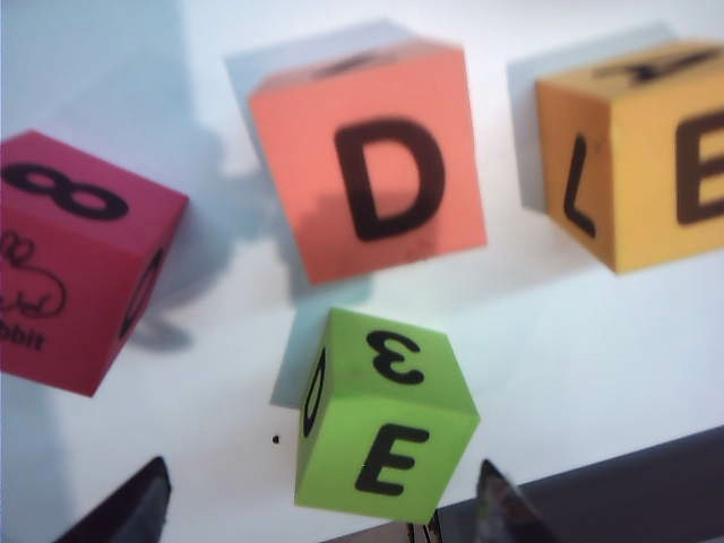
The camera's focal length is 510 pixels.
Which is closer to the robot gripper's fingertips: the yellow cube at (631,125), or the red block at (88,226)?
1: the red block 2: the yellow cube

1

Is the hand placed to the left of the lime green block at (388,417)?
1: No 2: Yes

2

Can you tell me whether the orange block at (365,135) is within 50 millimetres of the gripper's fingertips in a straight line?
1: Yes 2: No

2

